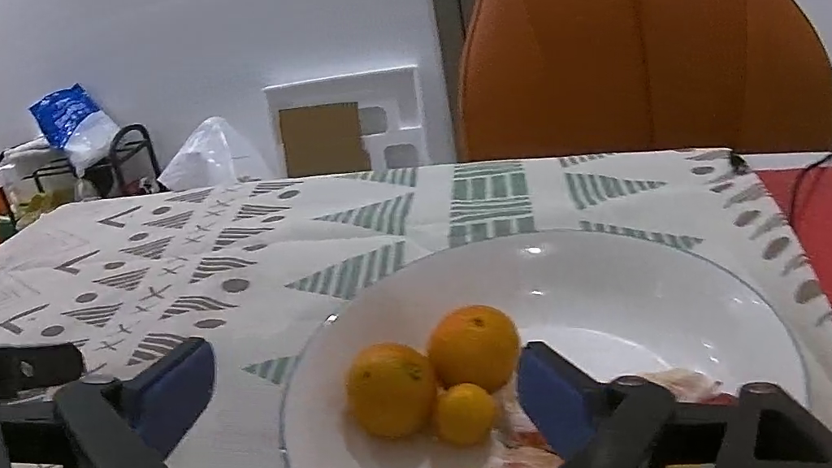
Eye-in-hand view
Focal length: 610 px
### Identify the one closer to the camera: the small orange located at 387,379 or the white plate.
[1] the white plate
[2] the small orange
2

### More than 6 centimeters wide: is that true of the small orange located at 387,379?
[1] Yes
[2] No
2

